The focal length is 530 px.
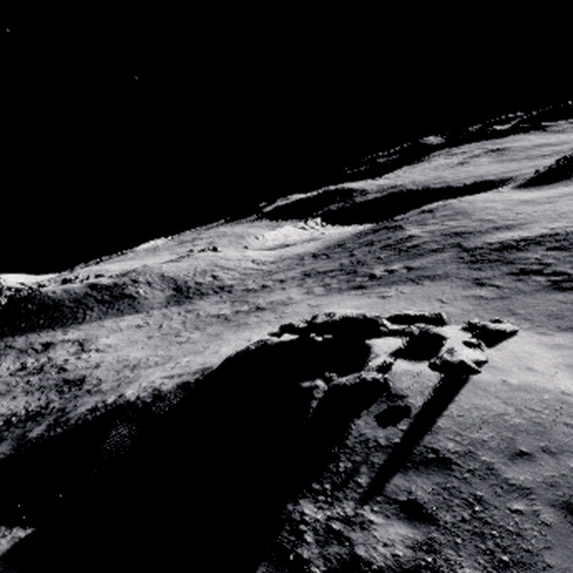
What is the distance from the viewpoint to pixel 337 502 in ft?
27.7

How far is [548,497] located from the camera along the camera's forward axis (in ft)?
24.6

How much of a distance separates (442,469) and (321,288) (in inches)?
646

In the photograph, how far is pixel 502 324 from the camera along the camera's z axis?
12.9 m

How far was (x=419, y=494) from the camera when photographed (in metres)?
8.20

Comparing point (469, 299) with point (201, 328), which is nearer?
point (469, 299)

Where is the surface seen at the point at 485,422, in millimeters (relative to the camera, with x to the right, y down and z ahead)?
(3568, 2414, 9220)

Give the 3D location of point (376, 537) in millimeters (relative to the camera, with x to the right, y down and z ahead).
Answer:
(1308, 3528, 7635)

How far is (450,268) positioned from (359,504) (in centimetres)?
1344

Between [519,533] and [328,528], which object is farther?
[328,528]

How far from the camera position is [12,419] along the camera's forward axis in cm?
2008

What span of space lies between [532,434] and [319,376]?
419 cm

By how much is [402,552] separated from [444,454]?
2011mm

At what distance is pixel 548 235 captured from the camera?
20.3 meters

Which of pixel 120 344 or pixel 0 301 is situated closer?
pixel 120 344

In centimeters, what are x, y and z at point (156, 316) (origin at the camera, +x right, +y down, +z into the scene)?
(-736, 166, 3260)

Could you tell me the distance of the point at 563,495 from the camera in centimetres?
744

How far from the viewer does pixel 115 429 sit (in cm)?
1318

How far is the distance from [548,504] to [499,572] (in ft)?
4.41

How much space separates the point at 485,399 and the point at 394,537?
346 centimetres

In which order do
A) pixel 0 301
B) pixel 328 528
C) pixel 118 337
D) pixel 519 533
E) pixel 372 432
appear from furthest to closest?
pixel 0 301 → pixel 118 337 → pixel 372 432 → pixel 328 528 → pixel 519 533

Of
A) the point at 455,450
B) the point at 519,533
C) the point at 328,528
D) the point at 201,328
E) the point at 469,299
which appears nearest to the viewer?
the point at 519,533

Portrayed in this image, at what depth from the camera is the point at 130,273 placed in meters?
42.4
